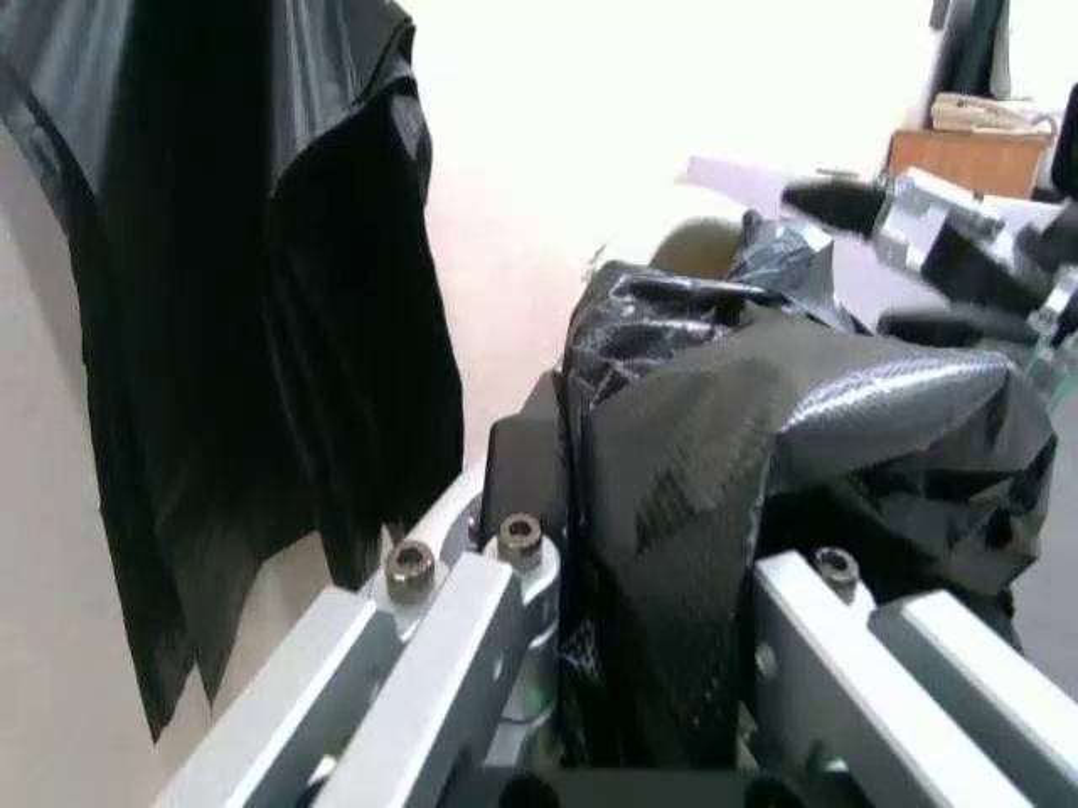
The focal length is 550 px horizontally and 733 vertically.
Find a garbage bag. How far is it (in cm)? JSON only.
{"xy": [181, 130], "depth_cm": 24.4}
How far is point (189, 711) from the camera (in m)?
0.396
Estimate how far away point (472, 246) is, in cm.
49.9
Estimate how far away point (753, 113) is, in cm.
86.7
